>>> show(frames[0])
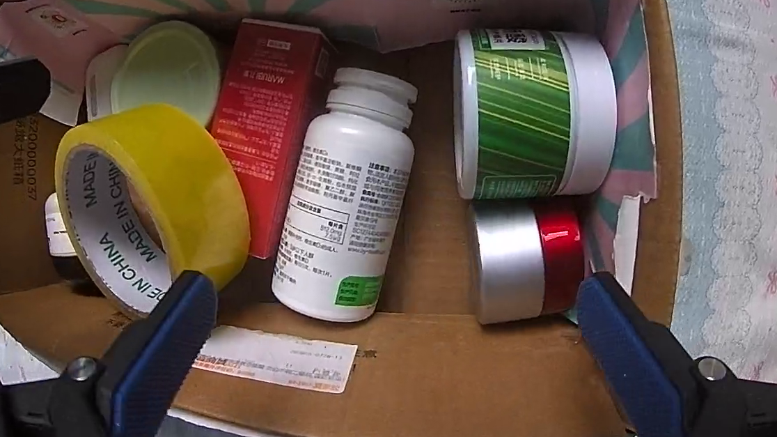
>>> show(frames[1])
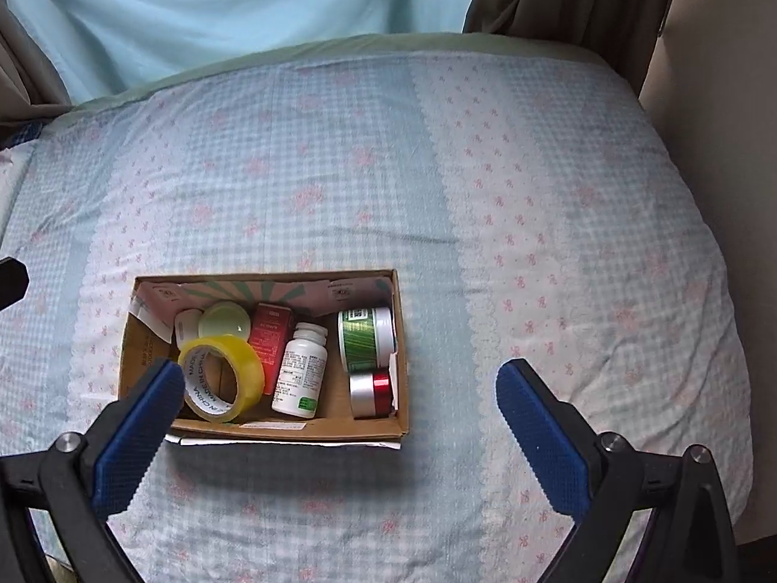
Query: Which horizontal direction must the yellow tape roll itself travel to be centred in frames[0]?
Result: Right
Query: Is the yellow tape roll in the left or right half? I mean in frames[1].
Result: Left
